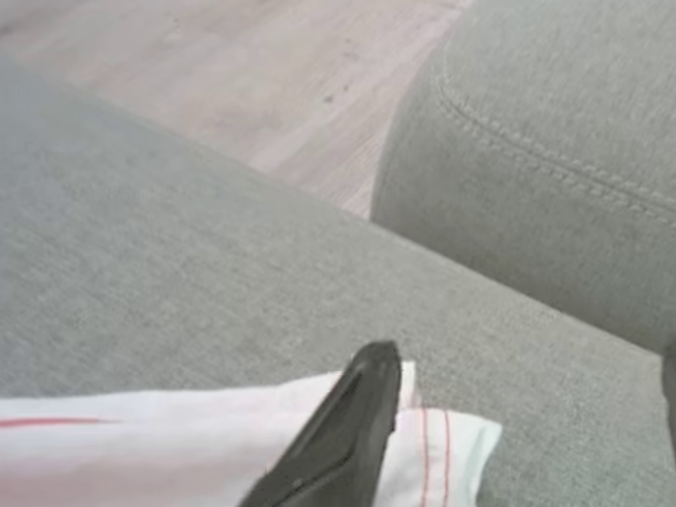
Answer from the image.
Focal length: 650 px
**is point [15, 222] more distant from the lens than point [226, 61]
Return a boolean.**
false

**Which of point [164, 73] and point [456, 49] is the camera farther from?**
point [164, 73]

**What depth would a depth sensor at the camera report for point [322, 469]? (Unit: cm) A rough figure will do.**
8

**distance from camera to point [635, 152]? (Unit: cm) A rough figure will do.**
27

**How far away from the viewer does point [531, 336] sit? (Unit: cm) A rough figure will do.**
19

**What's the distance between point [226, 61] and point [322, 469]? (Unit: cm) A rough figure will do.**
93

